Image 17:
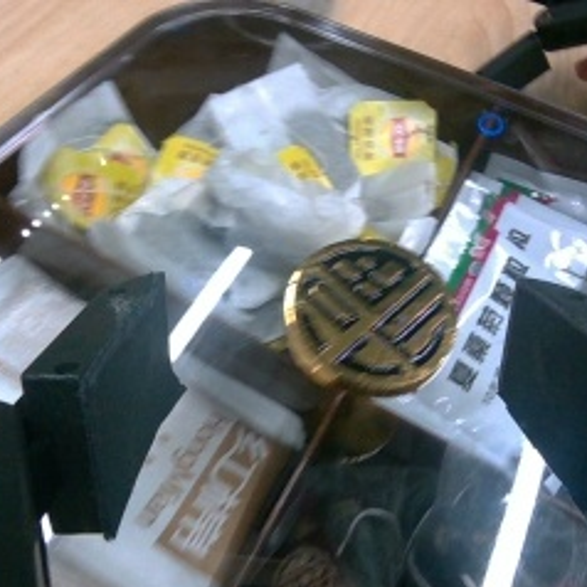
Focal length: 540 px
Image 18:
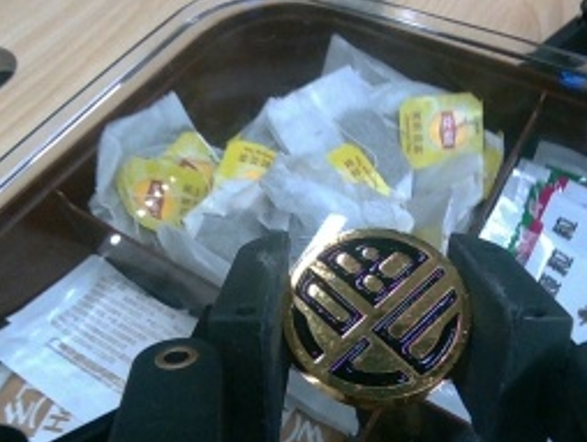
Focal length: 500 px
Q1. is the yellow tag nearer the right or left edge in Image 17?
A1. right

